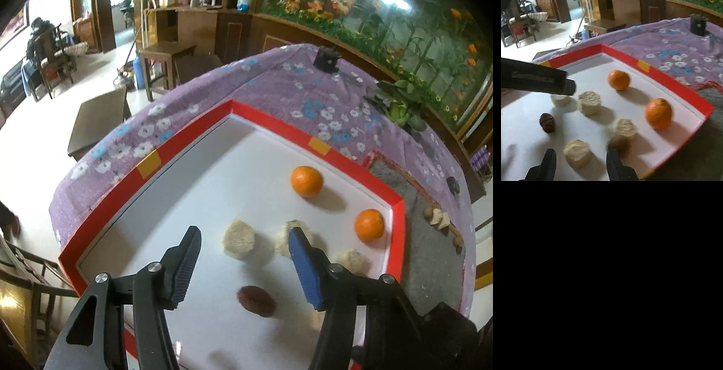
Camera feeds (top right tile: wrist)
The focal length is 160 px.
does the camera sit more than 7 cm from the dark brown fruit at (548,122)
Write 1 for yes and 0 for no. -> 1
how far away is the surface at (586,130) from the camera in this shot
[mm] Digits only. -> 180
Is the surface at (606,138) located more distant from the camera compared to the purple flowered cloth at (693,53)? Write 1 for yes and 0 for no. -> 0
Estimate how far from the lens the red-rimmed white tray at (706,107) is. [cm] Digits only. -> 18.1
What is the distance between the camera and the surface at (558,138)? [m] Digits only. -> 0.171
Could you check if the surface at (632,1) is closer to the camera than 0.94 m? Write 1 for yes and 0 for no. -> 0
